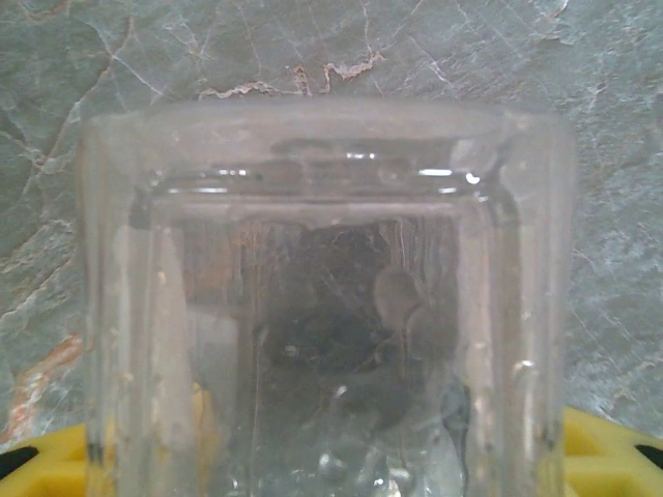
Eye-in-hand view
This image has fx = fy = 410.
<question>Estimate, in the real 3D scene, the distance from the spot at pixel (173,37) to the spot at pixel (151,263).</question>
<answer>0.061 metres.</answer>
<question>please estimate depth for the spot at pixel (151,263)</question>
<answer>0.108 metres.</answer>
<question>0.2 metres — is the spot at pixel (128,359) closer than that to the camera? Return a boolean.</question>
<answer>True</answer>
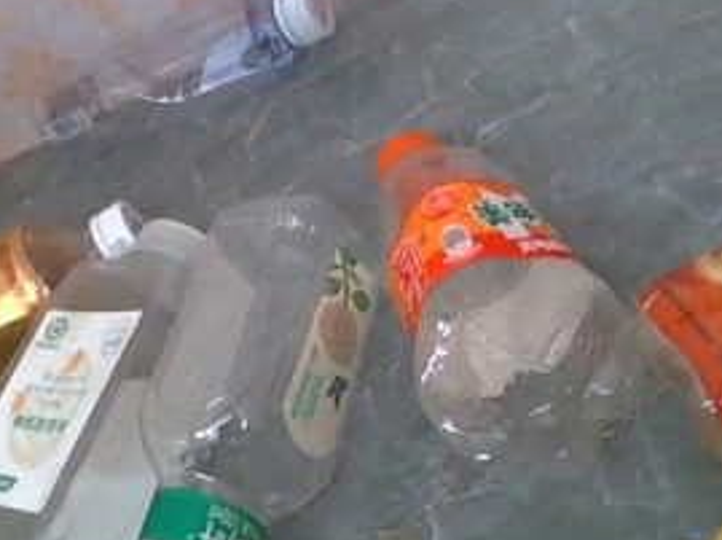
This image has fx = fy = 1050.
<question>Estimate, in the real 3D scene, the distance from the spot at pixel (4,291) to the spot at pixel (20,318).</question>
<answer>0.014 metres.</answer>
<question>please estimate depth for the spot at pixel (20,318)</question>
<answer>0.457 metres.</answer>
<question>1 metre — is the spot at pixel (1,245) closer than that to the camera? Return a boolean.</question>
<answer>True</answer>
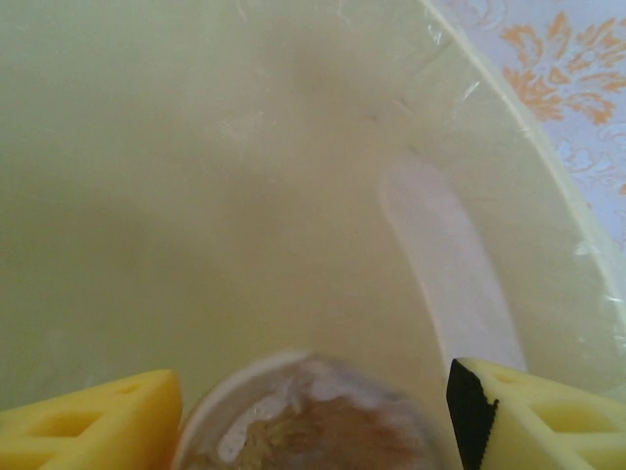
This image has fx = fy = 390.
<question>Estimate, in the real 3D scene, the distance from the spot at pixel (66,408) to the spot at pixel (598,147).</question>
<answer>0.222 metres.</answer>
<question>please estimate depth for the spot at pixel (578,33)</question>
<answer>0.149 metres.</answer>
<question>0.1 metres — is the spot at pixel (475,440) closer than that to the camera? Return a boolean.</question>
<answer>True</answer>
